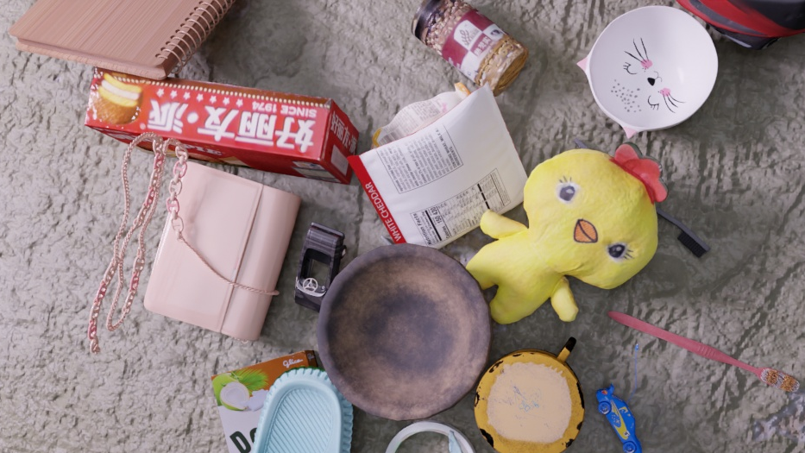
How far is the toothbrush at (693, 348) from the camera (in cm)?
74.7
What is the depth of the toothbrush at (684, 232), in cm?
76.1
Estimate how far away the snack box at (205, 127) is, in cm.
77.1
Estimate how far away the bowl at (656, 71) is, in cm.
74.5
